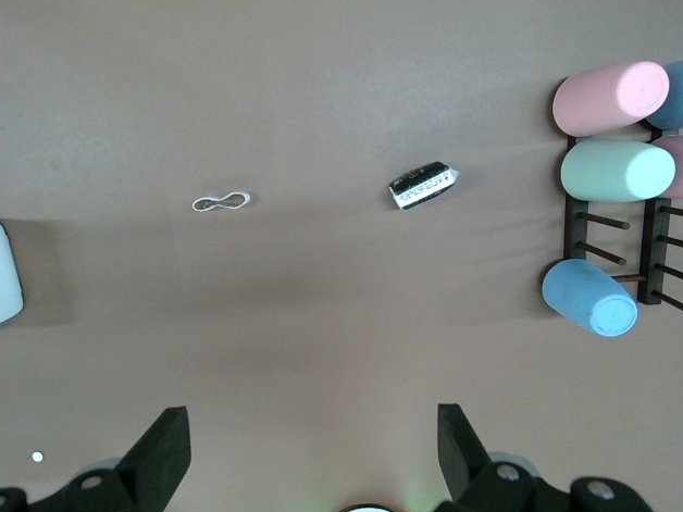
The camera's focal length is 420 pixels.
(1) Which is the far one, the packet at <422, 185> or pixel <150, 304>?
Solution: pixel <150, 304>
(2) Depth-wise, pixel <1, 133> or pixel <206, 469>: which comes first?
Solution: pixel <1, 133>
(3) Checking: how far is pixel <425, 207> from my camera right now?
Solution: approximately 564 mm
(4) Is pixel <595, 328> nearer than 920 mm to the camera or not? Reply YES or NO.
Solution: YES
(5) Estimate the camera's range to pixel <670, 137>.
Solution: approximately 507 mm
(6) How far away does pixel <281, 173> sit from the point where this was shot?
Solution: approximately 557 mm
